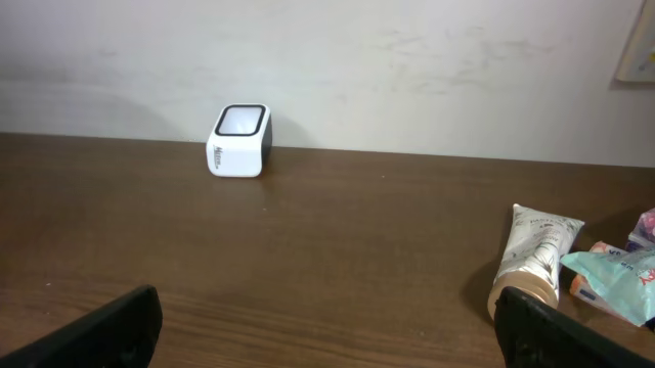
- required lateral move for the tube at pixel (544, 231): right
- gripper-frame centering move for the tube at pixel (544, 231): right: 0.232 m, down: 0.121 m
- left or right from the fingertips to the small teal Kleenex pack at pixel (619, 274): right
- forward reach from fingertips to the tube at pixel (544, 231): 0.226 m
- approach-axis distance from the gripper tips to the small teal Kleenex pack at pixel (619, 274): 0.149 m
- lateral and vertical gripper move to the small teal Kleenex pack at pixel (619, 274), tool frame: right: 0.246 m, down: 0.113 m
